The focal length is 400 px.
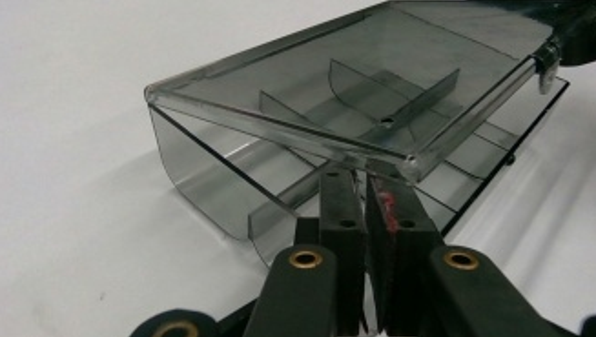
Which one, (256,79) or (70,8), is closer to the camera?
(256,79)

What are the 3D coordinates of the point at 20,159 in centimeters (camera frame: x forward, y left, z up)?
(20.1, 13.5, 0.4)

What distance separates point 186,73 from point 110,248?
0.267 ft

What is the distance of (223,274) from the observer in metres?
0.162

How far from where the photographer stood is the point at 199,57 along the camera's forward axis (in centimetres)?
28.9

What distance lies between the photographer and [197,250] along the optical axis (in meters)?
0.170

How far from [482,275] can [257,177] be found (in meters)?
0.148

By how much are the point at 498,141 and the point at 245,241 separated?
16.8cm

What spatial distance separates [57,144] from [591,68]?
0.409 meters

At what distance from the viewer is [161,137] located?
171 millimetres

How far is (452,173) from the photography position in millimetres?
216

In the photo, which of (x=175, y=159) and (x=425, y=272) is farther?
(x=175, y=159)

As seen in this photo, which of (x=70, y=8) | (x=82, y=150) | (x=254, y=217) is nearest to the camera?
(x=254, y=217)

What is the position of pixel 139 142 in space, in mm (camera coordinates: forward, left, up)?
(217, 84, 14)

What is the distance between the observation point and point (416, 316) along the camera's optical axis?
0.076 m

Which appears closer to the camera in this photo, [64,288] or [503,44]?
[64,288]

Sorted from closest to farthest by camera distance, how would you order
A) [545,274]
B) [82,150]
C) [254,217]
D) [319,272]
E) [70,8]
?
1. [319,272]
2. [254,217]
3. [545,274]
4. [82,150]
5. [70,8]

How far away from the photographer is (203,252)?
6.66 inches

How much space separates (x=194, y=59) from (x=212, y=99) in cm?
13.2

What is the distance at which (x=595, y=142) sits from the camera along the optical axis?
0.251 metres

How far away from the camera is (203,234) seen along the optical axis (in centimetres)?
17.6

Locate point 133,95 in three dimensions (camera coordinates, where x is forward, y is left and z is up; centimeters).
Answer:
(24.8, 10.0, 4.4)

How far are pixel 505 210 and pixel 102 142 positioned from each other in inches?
8.44
